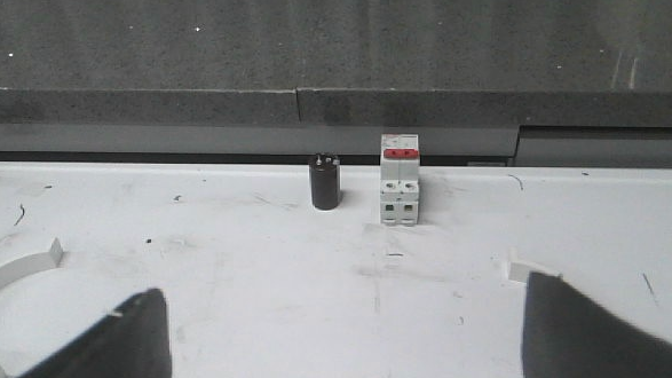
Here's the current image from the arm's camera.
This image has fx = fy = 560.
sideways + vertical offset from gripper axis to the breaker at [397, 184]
1.9 inches right / 4.9 inches down
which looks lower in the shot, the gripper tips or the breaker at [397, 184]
The gripper tips
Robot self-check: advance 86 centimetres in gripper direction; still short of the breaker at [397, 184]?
No
